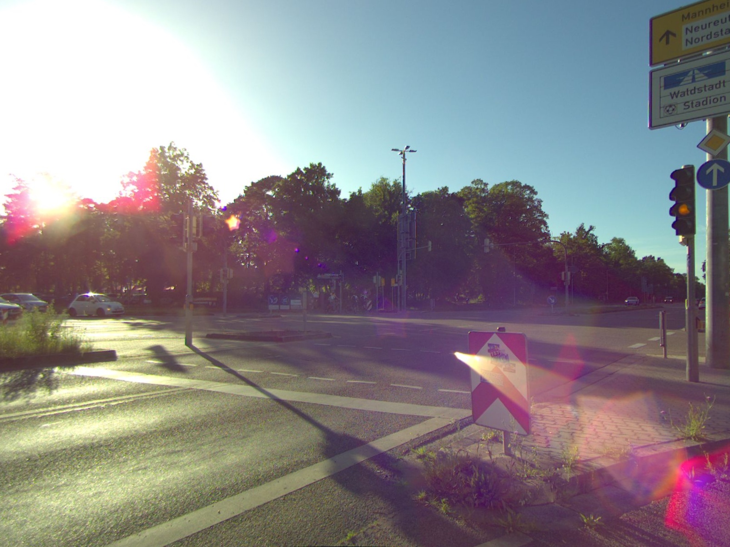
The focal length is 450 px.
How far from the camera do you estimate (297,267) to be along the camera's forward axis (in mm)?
54868

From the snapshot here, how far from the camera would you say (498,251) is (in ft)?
232

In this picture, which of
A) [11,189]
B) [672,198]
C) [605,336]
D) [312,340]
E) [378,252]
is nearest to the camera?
[672,198]

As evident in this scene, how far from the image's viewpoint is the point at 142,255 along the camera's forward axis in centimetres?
4681

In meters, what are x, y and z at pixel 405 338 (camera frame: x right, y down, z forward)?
(1.12, 1.76, 12.65)

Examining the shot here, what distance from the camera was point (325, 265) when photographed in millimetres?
55450

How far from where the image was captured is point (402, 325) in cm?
1725

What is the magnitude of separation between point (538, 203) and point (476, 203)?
16497 millimetres

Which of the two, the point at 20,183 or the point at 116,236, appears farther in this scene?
the point at 20,183

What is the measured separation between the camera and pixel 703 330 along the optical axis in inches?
662

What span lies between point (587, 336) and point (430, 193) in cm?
5335

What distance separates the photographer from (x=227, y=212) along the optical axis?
212ft

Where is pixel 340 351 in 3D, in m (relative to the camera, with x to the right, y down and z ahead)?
(-0.55, 1.63, 9.75)

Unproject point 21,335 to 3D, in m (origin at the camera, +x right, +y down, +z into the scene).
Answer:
(-6.44, 1.11, 8.13)

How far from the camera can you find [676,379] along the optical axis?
744cm

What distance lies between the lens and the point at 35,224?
6894cm

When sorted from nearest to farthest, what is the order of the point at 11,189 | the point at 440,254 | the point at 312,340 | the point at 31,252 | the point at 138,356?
the point at 138,356
the point at 312,340
the point at 440,254
the point at 31,252
the point at 11,189

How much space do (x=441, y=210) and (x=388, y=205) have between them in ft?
25.3

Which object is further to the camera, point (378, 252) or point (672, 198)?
point (378, 252)

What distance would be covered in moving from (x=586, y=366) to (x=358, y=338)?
231 inches

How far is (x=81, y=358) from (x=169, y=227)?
12.1 feet

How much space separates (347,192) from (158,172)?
21702 mm

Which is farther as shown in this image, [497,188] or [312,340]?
[497,188]
